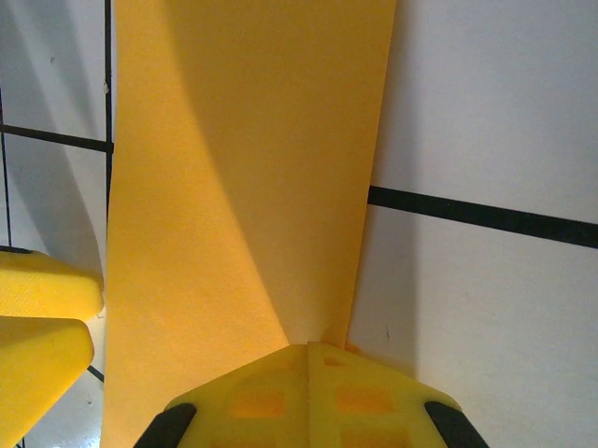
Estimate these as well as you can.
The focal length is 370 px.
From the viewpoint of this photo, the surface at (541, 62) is 2.4 inches away.
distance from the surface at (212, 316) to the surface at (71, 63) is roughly 4.5 inches
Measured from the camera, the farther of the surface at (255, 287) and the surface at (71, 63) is the surface at (71, 63).
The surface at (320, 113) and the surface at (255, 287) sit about 1.9 inches from each other.
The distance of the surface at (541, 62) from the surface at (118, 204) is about 5.1 inches.
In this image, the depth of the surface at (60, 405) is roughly 7.5 inches.
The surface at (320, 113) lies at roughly 3.3 inches from the camera.
